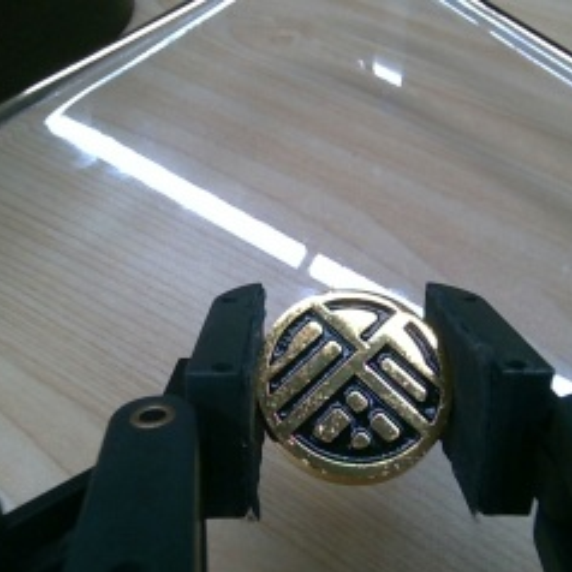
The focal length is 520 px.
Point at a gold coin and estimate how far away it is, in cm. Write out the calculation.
Position in the image: (354, 395)
Opposite edges: (326, 293), (377, 481)
Size in pixels = sqrt((377 - 326)^2 + (481 - 293)^2) = 195 px
Real size ≈ 3.4 cm
Distance from the camera = focal length * real size / size in pixels = 520 * 3.4 / 195 = 9.1 cm
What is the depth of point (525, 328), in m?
0.151
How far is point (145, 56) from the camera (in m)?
0.210
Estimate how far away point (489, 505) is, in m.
0.077
